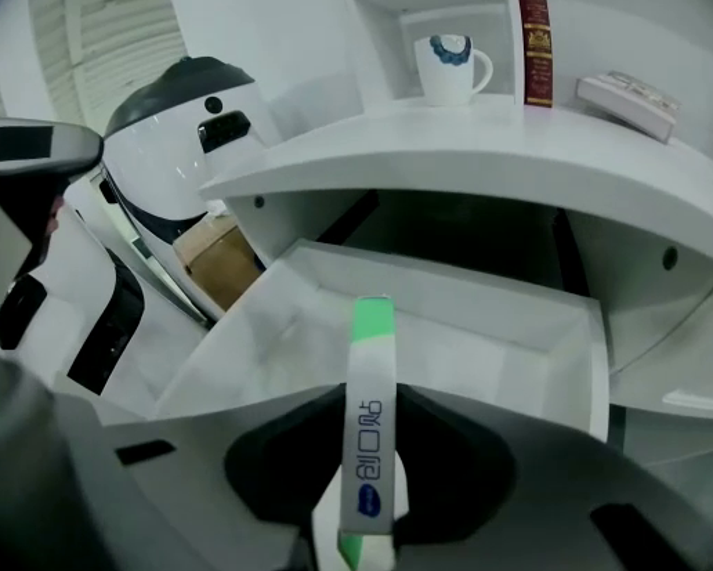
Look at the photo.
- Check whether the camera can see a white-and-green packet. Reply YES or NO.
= YES.
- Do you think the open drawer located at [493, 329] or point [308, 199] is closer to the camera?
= open drawer located at [493, 329]
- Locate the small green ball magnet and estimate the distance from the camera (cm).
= Not found.
